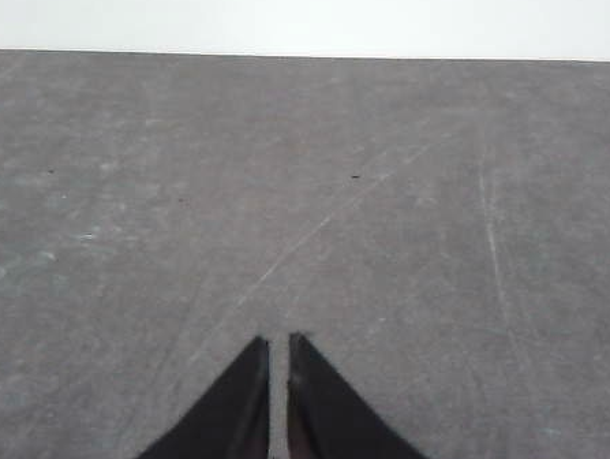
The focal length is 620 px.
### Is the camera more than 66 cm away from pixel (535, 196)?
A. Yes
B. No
B. No

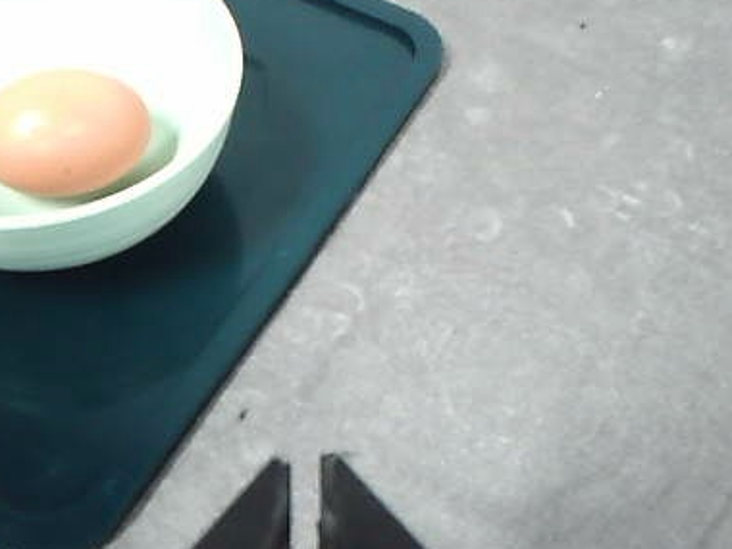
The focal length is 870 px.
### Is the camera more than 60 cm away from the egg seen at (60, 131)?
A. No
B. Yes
A. No

